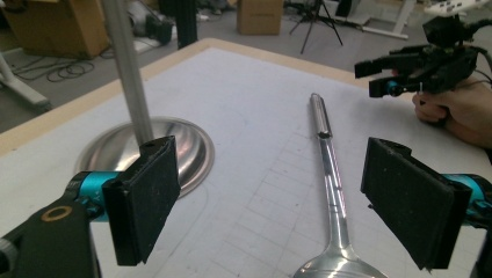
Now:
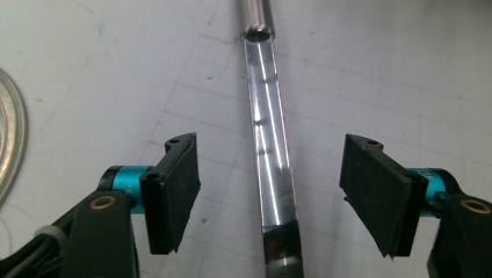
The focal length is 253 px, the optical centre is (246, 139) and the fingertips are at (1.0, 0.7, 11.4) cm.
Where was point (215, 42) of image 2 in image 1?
[301, 137]
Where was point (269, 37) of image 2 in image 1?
[330, 137]
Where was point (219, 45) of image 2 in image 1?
[303, 139]
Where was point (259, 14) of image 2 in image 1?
[324, 126]
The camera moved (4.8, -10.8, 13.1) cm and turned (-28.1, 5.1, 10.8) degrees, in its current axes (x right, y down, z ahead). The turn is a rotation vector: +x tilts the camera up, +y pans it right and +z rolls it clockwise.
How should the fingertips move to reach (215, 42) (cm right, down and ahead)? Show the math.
Same point in image 1: (301, 137)
Lens distortion: small
Corrected for the turn = (301, 137) rotated by (28.1, -5.1, -10.8) degrees = (269, -7)
Disparity in x = 269 - 215 = 54 px
Pixels from centre = 269 - 246 = 23 px
Depth = (focal length * move right - pixels from centre * move ahead) / disparity = (253 * 4.8 - 23 * 13.1) / 54 = (1214.4 - 301.3) / 54 = 913.1 / 54 = 16.9 cm
Right of the camera = (x - centre x) * depth / focal length = (215 - 246) * 16.9 / 253 = -2.1 cm
Down from the camera = (y - centre y) * depth / focal length = (42 - 139) * 16.9 / 253 = -6.5 cm
Offset = (right, down, depth) - fingertips = (-2.1, -6.5, 16.9) - (1.0, 0.7, 11.4) = (-3.1, -7.2, 5.5) cm
Would closing now pinch that exact spot? no
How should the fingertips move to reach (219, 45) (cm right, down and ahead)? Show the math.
Same point in image 1: (303, 139)
Lens distortion: small
Corrected for the turn = (303, 139) rotated by (28.1, -5.1, -10.8) degrees = (272, -5)
Disparity in x = 272 - 219 = 53 px
Pixels from centre = 272 - 246 = 26 px
Depth = (focal length * move right - pixels from centre * move ahead) / disparity = (253 * 4.8 - 26 * 13.1) / 53 = (1214.4 - 340.6) / 53 = 873.8 / 53 = 16.5 cm
Right of the camera = (x - centre x) * depth / focal length = (219 - 246) * 16.5 / 253 = -1.8 cm
Down from the camera = (y - centre y) * depth / focal length = (45 - 139) * 16.5 / 253 = -6.1 cm
Offset = (right, down, depth) - fingertips = (-1.8, -6.1, 16.5) - (1.0, 0.7, 11.4) = (-2.8, -6.8, 5.1) cm
Would closing now pinch that exact spot? no
